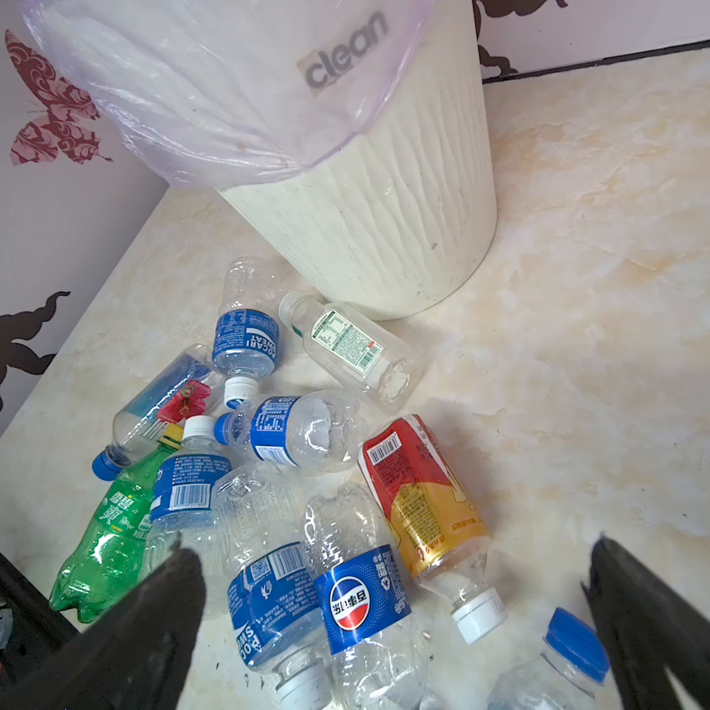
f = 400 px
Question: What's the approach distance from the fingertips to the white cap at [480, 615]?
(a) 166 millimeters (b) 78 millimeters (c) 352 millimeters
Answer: (b)

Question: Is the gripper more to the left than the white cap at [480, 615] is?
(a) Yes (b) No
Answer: (a)

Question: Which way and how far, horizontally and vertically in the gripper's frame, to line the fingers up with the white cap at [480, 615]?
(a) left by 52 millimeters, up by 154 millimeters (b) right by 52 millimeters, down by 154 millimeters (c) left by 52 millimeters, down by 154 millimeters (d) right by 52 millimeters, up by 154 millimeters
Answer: (b)

